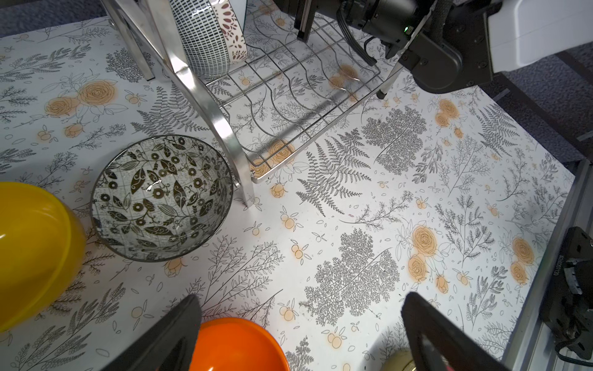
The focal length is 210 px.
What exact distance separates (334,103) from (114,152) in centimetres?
32.4

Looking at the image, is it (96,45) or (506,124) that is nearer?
(96,45)

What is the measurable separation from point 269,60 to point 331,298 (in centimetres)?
36.6

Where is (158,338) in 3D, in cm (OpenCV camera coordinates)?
(-4.9, 5.0, 7.2)

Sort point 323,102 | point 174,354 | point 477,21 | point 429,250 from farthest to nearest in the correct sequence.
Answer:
point 323,102 > point 429,250 > point 477,21 > point 174,354

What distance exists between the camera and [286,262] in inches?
9.89

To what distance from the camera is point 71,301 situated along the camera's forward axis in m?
0.20

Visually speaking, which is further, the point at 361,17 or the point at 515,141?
the point at 515,141

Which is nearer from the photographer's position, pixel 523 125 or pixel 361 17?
pixel 361 17

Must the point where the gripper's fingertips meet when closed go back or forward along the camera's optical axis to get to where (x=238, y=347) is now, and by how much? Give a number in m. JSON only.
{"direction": "forward", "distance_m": 0.102}

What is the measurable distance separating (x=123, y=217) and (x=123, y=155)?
5.7 cm

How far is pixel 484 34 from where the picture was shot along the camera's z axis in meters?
0.17

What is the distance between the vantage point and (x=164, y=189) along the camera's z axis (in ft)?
0.79

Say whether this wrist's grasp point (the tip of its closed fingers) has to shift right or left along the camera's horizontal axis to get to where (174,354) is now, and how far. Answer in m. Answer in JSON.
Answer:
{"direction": "left", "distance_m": 0.050}

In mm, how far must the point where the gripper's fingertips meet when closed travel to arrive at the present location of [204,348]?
151

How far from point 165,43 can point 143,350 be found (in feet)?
0.49

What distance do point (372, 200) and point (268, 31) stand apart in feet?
1.15

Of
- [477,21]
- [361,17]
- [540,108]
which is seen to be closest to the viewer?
[477,21]

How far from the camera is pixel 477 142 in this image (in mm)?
413

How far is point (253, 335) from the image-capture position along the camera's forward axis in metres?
0.19

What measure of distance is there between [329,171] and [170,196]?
0.688 ft

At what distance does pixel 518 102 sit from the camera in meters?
0.52

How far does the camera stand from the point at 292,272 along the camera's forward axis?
249 mm

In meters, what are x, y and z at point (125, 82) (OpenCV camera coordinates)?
(-0.244, -0.134, 0.292)

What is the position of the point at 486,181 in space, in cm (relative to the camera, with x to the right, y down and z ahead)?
(33.8, -0.4, 37.7)

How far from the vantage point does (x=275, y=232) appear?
26.1 cm

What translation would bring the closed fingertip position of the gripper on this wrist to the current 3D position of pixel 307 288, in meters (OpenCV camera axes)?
(0.009, 0.064, 0.151)
